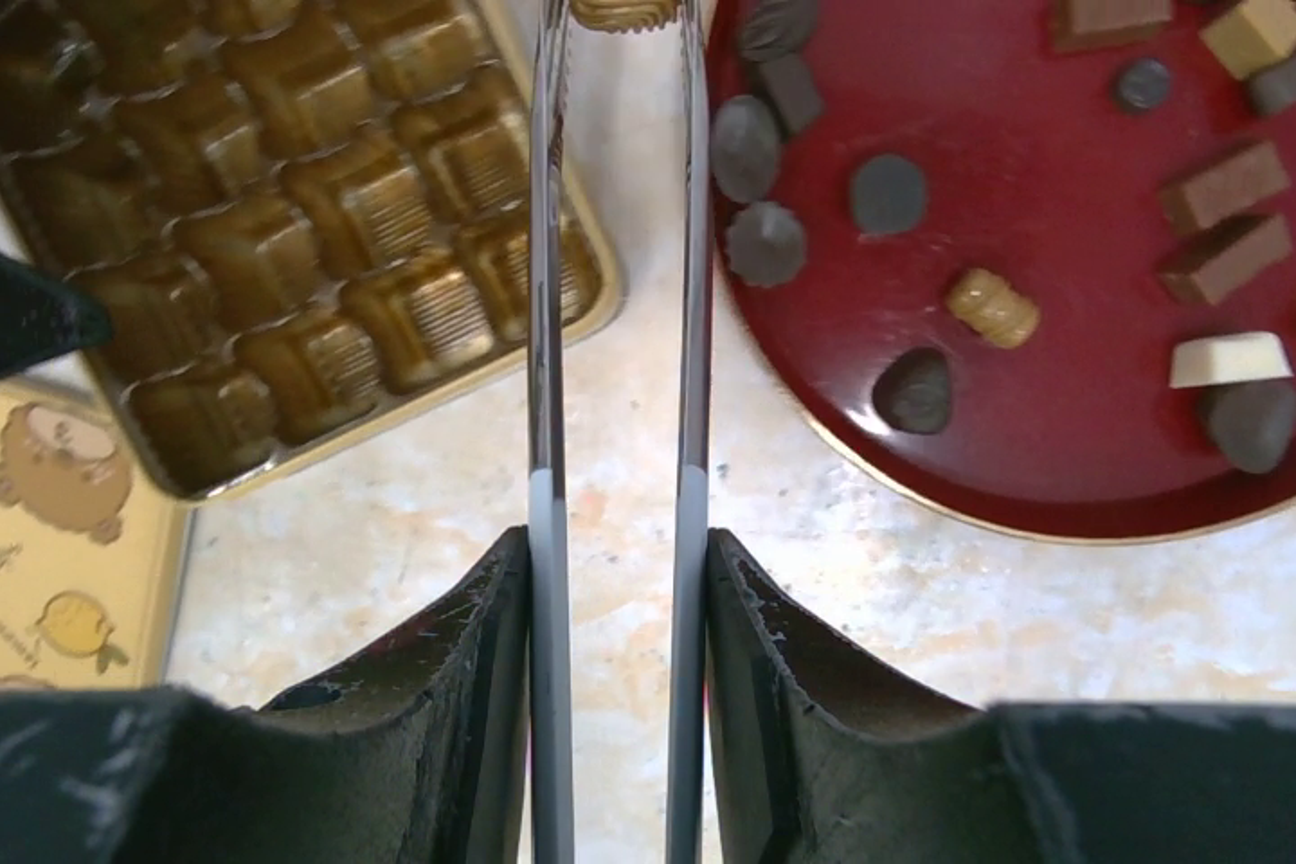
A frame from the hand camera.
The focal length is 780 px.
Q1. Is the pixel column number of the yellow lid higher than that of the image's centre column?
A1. no

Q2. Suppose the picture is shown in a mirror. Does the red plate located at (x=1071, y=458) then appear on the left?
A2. yes

